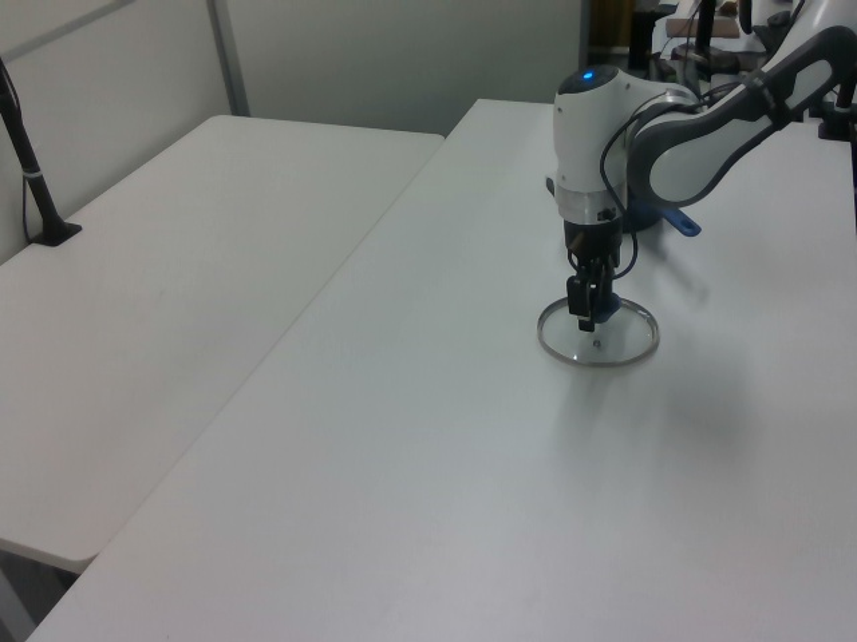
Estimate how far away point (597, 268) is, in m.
1.087
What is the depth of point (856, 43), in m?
0.824
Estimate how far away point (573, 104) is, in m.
0.938
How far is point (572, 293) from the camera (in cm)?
106.9
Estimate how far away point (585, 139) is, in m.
0.953
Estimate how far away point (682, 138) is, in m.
0.867
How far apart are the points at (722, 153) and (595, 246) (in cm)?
22.1
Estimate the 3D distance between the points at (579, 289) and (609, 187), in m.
0.140
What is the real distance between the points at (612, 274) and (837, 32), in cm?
42.9
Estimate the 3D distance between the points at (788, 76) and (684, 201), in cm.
15.9
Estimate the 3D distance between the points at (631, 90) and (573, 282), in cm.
25.1
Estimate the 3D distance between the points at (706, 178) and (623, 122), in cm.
13.1
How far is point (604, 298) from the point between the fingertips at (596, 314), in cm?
3.5
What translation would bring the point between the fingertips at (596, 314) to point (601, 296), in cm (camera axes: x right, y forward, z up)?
1.2, 2.0, 2.7
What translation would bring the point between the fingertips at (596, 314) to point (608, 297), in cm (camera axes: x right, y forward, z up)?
2.1, 1.6, 2.5
